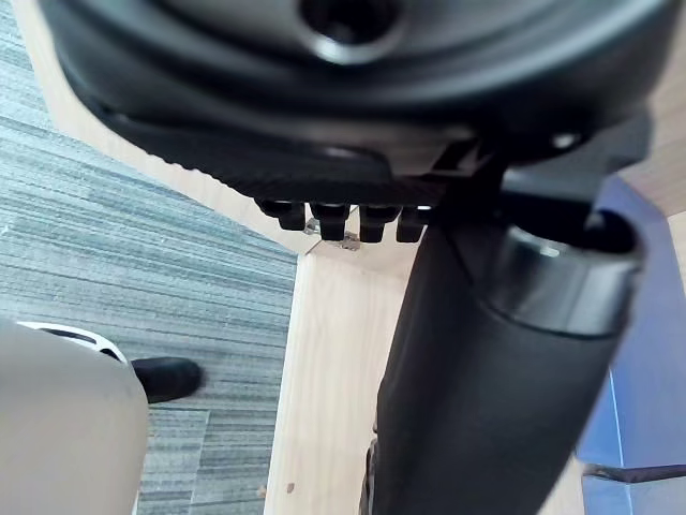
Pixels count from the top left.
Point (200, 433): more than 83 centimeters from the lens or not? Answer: no
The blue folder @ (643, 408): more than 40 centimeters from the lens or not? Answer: no
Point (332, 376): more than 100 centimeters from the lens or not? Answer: no
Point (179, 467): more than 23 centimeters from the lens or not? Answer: yes
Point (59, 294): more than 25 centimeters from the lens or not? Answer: yes
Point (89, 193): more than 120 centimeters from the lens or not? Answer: no
